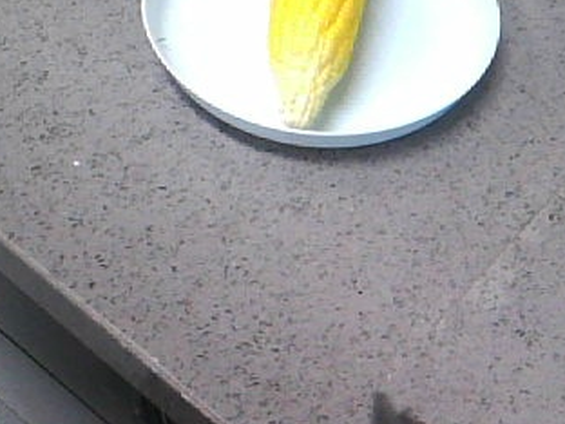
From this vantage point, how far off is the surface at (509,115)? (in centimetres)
45.1 cm
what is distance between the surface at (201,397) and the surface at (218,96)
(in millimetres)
159 mm
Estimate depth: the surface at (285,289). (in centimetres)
38.2 cm
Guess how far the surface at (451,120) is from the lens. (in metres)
0.447 m
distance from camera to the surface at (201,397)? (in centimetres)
34.9 cm
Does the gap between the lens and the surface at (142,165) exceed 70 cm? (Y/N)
N
